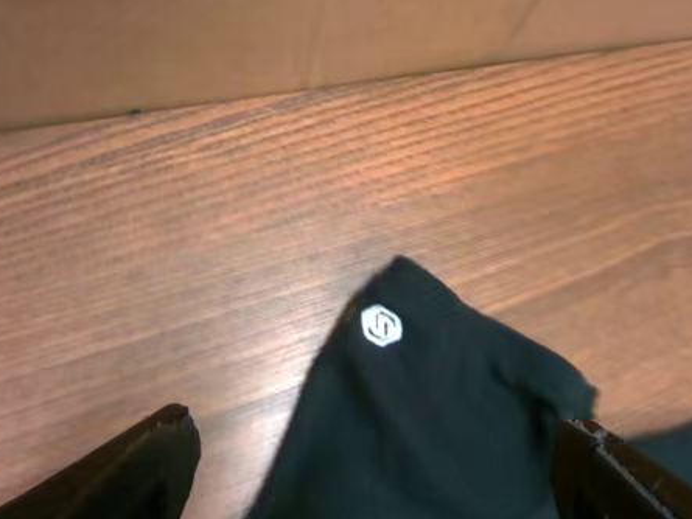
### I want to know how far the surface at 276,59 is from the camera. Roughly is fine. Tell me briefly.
Seen from the camera, the surface at 276,59 lies at a depth of 11 inches.

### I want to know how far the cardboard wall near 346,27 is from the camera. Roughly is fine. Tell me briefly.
Seen from the camera, the cardboard wall near 346,27 lies at a depth of 11 inches.

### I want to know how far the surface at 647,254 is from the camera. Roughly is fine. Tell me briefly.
Seen from the camera, the surface at 647,254 lies at a depth of 13 inches.

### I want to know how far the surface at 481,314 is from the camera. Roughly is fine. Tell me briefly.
Seen from the camera, the surface at 481,314 lies at a depth of 11 inches.

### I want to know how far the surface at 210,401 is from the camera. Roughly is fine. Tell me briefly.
Seen from the camera, the surface at 210,401 lies at a depth of 9 inches.

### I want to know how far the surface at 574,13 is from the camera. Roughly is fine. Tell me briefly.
Seen from the camera, the surface at 574,13 lies at a depth of 13 inches.

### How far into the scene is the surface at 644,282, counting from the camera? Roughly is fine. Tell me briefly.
Relative to the camera, the surface at 644,282 sits at a depth of 12 inches.

